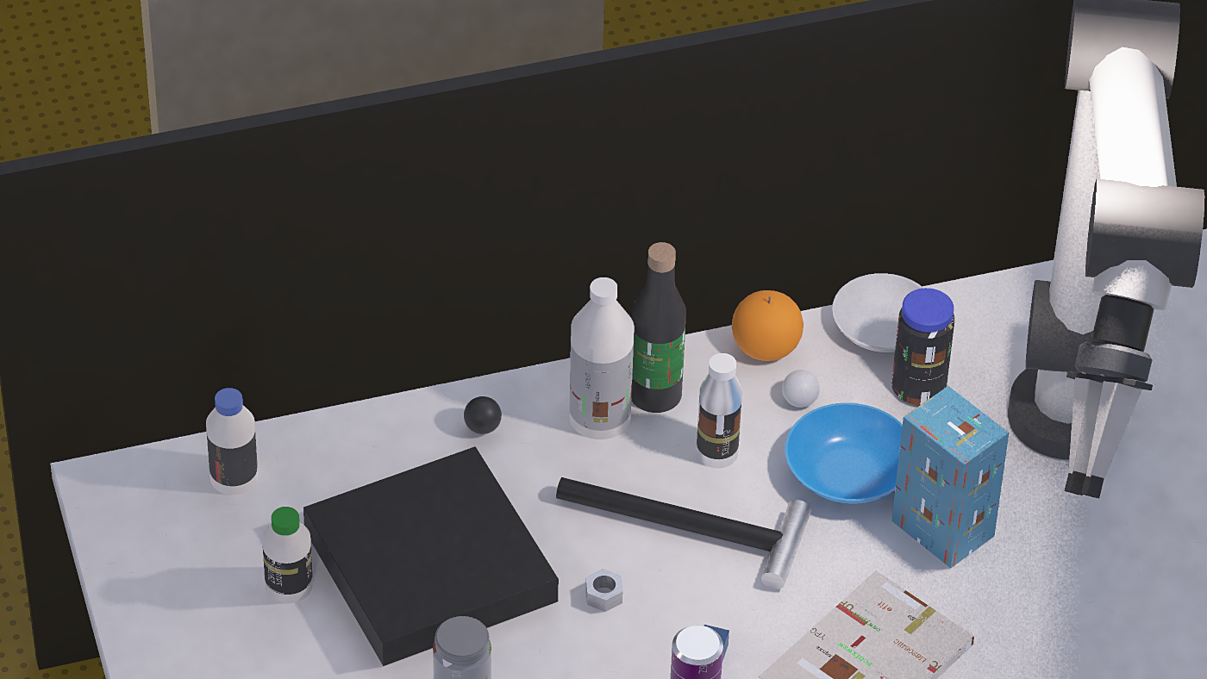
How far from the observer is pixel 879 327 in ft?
15.401

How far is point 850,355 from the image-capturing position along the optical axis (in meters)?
4.668

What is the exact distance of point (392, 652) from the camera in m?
4.334

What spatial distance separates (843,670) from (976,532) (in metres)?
0.236

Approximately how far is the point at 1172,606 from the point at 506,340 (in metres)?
1.070

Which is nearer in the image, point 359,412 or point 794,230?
point 359,412

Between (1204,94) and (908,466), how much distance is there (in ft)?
3.258

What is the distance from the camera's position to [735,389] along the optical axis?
4.470 meters

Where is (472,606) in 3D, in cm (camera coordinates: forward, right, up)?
(435.1, -14.1, -28.6)

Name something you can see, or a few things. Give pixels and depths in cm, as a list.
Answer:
- bowl (846, 451): 456.2 cm
- bottle (601, 364): 448.1 cm

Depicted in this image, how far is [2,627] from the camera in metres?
5.384

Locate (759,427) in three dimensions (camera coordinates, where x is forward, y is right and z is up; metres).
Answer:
(4.589, 0.177, -0.100)

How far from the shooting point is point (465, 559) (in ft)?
14.419

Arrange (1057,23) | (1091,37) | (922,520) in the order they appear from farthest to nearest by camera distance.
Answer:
1. (1057,23)
2. (922,520)
3. (1091,37)

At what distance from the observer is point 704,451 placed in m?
4.534

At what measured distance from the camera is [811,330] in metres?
4.694

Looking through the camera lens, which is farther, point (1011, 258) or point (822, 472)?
point (1011, 258)

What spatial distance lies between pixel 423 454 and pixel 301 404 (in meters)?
0.590
